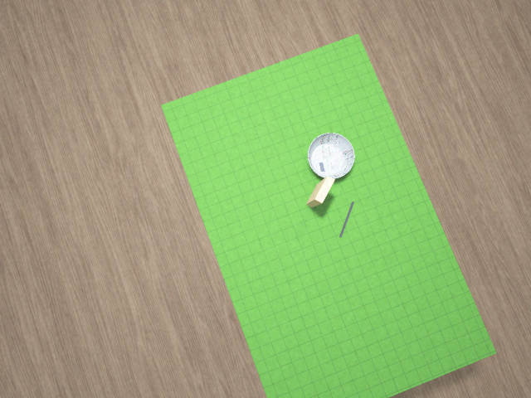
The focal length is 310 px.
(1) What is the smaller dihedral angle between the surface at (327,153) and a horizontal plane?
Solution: Approximately 0°
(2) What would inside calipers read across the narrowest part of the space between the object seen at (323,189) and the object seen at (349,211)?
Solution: Approximately 12.3 cm
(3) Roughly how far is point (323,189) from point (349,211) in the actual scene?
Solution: Approximately 25.2 cm
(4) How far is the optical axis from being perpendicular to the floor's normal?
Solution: Approximately 85°
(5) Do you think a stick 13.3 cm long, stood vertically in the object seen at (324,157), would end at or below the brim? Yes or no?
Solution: No
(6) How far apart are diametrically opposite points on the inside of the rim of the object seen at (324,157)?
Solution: Approximately 16.8 cm
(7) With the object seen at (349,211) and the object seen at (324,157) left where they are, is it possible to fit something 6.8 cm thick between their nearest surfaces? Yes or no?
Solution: Yes
